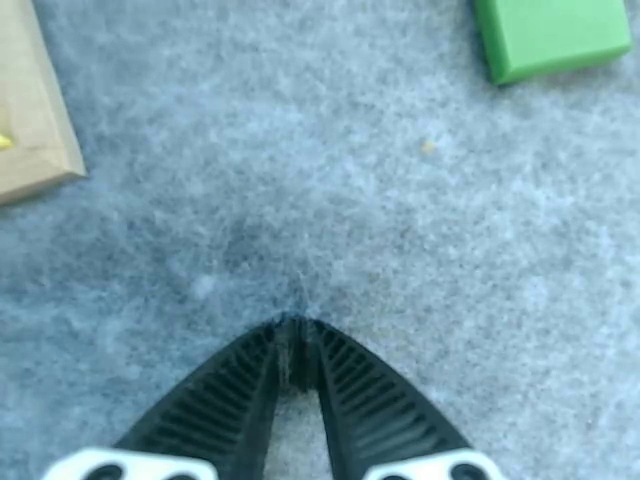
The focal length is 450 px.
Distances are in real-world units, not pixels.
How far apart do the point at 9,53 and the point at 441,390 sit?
0.452ft

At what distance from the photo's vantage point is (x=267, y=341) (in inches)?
4.35

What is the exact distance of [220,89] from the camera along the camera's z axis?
121 millimetres

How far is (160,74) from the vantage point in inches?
4.67

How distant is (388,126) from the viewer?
12.5 centimetres

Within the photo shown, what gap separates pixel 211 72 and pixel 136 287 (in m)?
0.060

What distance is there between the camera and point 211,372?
9.8 centimetres

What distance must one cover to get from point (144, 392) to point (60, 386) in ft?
0.069

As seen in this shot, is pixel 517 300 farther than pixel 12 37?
Yes

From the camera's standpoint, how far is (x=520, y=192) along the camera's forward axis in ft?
0.422

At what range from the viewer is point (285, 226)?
0.402 ft

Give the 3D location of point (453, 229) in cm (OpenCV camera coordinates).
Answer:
(3.4, -0.3, 12.7)

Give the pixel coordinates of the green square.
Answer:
[549,36]

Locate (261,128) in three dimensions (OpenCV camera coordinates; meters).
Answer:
(-0.019, -0.030, 0.122)

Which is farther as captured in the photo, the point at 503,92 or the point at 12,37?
the point at 503,92

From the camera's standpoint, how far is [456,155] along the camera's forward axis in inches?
4.99

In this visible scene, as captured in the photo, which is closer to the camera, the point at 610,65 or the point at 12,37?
the point at 12,37

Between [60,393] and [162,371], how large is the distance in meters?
0.026
